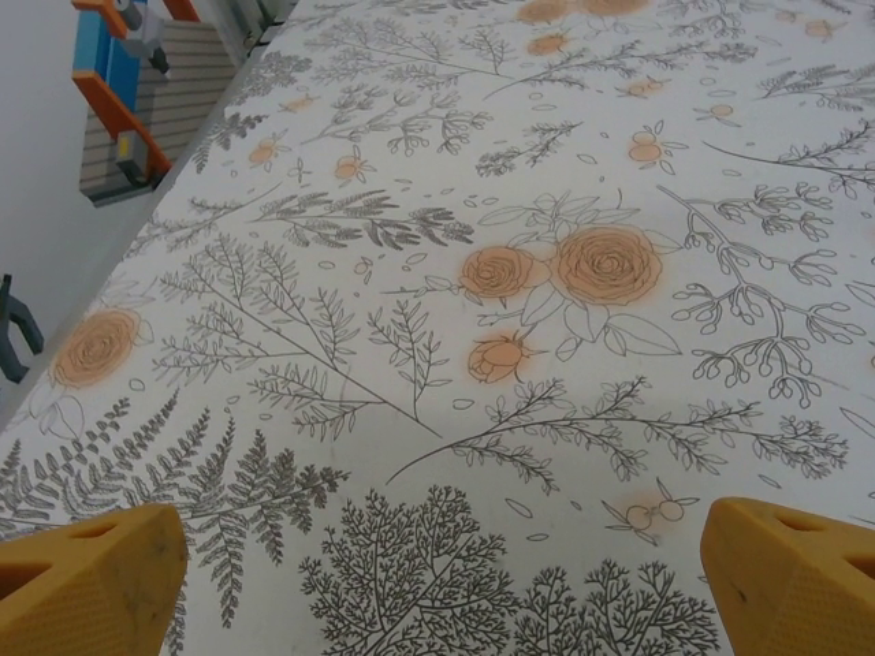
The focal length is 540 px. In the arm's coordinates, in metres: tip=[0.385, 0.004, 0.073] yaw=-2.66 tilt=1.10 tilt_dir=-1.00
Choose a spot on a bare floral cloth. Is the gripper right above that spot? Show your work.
Bare floral cloth: pixel (499, 286)
Spot straight below the gripper: (489, 601)
Error right in the picture ≈ 0.012 m
Error up in the picture ≈ 0.110 m
Picture right, in the arm's axes = (cos(yaw), sin(yaw)) = (cos(-2.66), sin(-2.66)) = (-0.886, -0.463)
Picture up, in the arm's axes = (-sin(yaw), cos(yaw)) = (0.463, -0.886)
Move = error right × picture right + error up × picture up = 0.012 × (-0.886, -0.463) + 0.110 × (0.463, -0.886) = (0.040, -0.103) m
Target = tip + move = (0.385, 0.004) + (0.040, -0.103) = (0.425, -0.099) m
Distance to move = √(0.040² + (-0.103)²) = 0.110 m
Lined up (within 0.02 m)? 0.110 ≥ 0.02, so no
